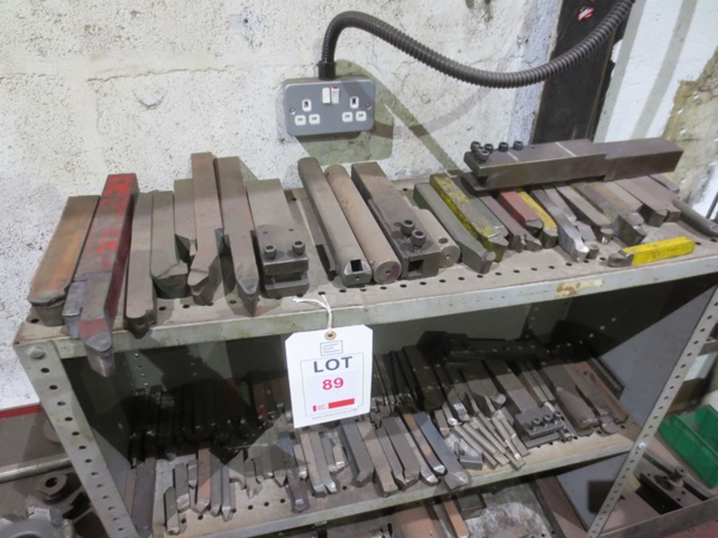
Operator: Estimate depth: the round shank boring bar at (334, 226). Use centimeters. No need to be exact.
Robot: 90 cm
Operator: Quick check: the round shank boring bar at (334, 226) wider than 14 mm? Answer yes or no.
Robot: Yes
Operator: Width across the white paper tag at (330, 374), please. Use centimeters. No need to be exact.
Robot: 12 cm
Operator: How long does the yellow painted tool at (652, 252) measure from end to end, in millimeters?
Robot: 121 mm
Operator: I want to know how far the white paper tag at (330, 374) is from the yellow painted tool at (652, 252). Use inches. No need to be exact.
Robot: 18 in
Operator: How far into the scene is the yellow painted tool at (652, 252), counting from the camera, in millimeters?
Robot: 915 mm
